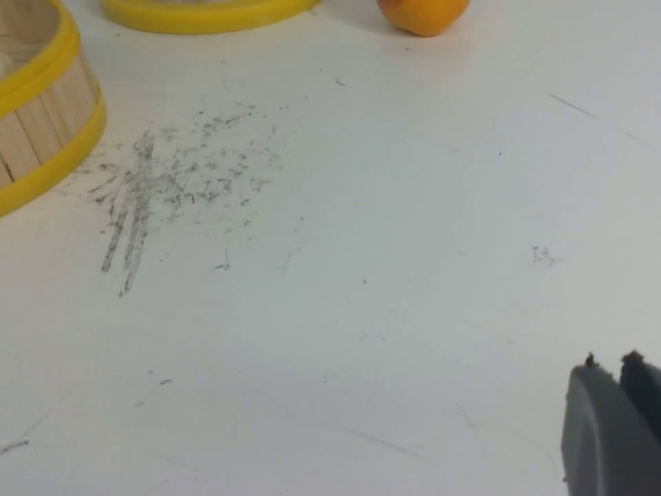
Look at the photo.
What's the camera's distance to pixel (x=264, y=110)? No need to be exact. Approximately 0.45 meters.
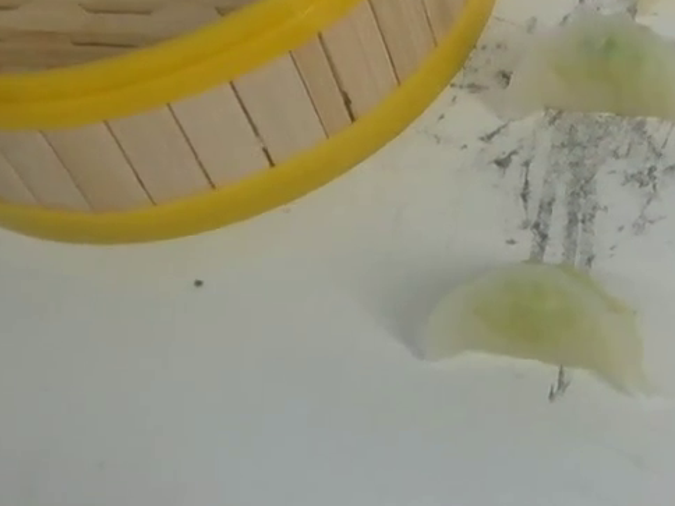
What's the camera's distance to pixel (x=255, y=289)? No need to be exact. Approximately 0.38 meters.
